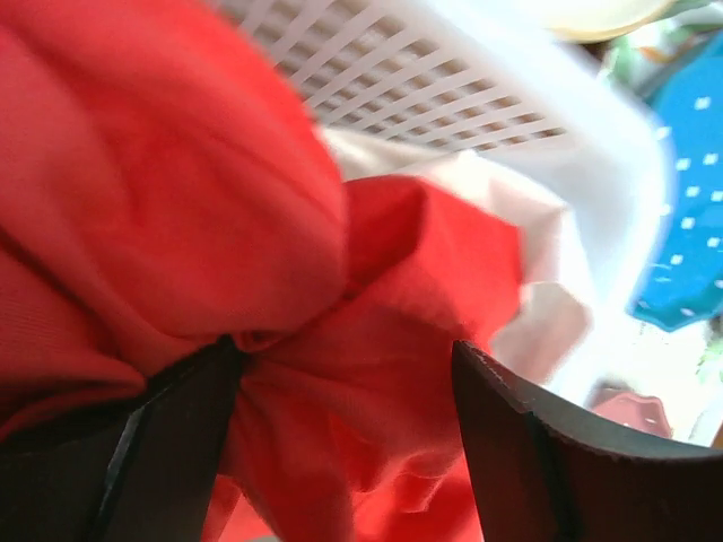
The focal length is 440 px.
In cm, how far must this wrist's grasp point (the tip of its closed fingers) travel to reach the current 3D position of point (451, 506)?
7.4

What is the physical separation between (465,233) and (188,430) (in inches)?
3.64

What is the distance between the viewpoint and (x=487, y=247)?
13.8 centimetres

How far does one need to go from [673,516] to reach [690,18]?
295mm

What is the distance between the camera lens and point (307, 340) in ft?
0.389

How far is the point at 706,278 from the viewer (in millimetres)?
333

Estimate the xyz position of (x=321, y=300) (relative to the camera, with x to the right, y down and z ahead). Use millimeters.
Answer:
(-12, 7, 112)

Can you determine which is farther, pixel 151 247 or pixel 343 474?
pixel 343 474

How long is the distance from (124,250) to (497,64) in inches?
3.81

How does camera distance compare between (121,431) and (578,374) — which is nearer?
(121,431)

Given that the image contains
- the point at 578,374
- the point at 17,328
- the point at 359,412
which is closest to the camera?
the point at 17,328

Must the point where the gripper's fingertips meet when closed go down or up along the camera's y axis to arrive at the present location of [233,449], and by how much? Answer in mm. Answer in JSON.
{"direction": "down", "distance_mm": 25}

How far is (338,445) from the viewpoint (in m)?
0.125

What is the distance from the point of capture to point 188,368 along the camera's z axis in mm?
109

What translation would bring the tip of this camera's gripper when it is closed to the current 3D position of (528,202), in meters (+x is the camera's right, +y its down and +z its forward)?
(0.065, -0.050, 0.009)

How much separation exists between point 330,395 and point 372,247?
0.043 m

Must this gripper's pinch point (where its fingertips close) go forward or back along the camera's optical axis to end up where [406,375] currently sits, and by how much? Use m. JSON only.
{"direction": "back", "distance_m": 0.021}

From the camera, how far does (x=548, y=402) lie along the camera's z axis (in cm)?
9.0

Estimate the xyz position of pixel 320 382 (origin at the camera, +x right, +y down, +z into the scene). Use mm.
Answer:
(-13, 30, 121)

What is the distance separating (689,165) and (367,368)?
0.924 ft

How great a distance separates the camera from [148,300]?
9.2 centimetres

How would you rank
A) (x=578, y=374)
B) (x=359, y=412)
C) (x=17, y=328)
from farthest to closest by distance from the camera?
1. (x=578, y=374)
2. (x=359, y=412)
3. (x=17, y=328)

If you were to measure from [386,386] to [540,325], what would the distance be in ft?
0.208

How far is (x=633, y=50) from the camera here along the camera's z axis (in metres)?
0.240

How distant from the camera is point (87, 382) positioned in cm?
8.4

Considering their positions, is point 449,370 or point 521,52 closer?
point 521,52

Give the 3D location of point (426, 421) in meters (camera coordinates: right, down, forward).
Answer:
(0.017, 0.043, 0.129)
